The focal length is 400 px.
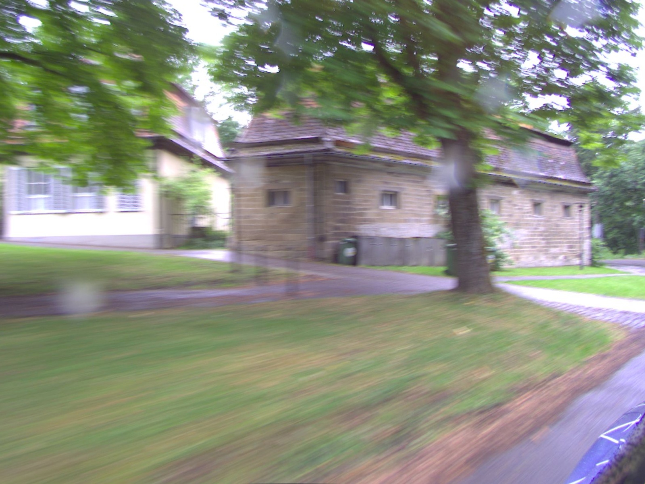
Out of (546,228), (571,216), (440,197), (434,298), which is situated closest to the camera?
(434,298)

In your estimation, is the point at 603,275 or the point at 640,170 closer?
the point at 603,275

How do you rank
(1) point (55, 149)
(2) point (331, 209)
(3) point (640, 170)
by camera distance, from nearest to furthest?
(1) point (55, 149), (2) point (331, 209), (3) point (640, 170)

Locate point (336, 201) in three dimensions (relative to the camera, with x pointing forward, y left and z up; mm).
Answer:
(14627, -495, 1400)

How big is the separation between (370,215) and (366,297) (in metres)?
8.40

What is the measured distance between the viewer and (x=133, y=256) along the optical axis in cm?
1125

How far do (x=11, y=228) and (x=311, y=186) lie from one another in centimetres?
1312

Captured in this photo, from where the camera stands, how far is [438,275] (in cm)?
1319

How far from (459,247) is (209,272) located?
5864 millimetres

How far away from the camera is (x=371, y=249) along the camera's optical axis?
1460 cm

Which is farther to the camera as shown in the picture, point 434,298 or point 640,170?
point 640,170

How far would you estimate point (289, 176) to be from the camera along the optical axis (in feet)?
48.0

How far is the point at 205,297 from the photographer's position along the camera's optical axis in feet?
23.5

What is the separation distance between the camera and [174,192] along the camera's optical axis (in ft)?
53.8

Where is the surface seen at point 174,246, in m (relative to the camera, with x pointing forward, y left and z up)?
(16.35, 6.22, -0.17)

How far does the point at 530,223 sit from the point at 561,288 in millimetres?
10786

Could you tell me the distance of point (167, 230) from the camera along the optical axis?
15803mm

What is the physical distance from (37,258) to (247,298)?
22.3 feet

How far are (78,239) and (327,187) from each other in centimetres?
1059

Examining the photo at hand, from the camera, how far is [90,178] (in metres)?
11.7

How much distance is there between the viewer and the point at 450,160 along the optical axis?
8149 mm

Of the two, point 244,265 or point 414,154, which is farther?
point 414,154

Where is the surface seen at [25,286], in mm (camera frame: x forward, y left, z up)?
(6876, 5387, -776)
